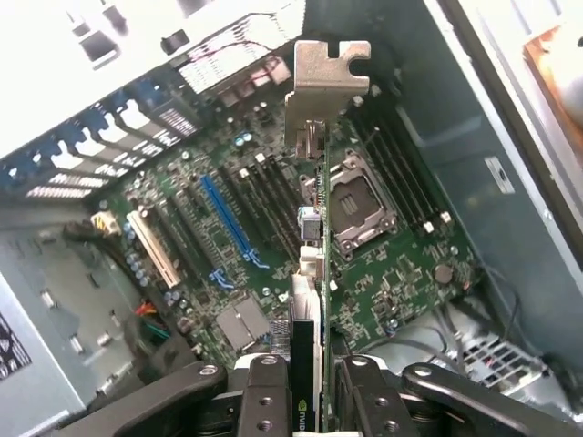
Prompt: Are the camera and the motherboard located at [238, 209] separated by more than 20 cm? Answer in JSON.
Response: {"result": true}

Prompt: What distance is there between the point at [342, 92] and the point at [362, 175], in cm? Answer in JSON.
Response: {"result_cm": 26.3}

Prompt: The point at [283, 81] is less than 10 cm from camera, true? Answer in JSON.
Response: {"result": false}

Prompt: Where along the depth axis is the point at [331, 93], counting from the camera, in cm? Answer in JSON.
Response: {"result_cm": 11.5}

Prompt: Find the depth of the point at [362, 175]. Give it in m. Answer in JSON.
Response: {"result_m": 0.371}

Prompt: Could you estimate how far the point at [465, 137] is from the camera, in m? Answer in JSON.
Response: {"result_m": 0.284}

